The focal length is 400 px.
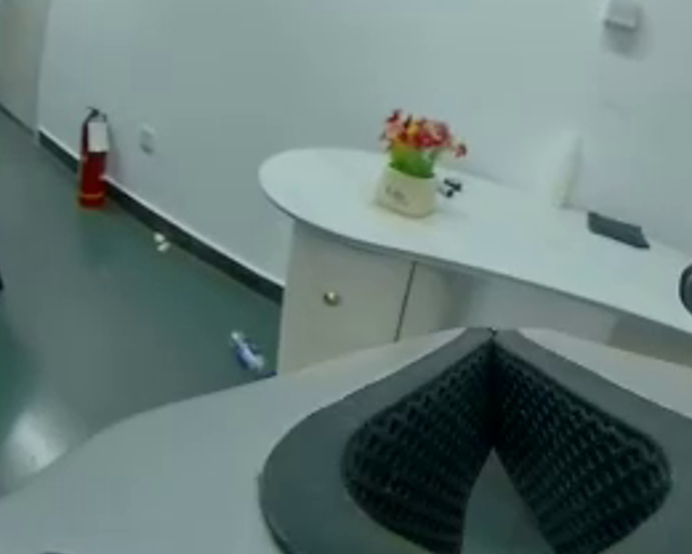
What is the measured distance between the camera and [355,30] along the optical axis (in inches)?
44.57

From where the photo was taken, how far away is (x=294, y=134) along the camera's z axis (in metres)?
1.392

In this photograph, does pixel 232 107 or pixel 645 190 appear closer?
pixel 645 190

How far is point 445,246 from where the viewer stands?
69.7 centimetres

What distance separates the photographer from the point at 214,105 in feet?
5.084

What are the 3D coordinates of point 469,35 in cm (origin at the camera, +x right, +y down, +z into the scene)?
(32.2, -67.1, 95.8)

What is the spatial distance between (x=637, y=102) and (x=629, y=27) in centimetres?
21.2

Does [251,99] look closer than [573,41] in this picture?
No

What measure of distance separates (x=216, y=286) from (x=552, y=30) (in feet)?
5.154

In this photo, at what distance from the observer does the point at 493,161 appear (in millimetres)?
1069

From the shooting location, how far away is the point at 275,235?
1603 millimetres

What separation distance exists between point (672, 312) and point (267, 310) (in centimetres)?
141.3

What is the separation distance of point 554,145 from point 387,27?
633 mm

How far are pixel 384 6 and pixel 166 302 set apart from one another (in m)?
1.321

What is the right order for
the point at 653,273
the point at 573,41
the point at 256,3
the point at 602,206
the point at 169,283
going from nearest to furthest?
the point at 653,273 → the point at 573,41 → the point at 602,206 → the point at 256,3 → the point at 169,283

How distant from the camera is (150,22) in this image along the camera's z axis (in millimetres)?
1620

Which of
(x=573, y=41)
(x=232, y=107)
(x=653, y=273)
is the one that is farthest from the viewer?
(x=232, y=107)

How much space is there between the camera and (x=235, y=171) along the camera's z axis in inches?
63.05

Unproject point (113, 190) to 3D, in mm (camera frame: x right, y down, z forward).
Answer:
(-1226, -372, 2102)

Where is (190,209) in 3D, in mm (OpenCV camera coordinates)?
(-686, -266, 1823)

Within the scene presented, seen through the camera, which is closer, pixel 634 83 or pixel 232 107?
pixel 634 83

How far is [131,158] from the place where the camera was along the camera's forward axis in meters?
1.958

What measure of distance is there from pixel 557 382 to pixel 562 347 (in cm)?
2.0
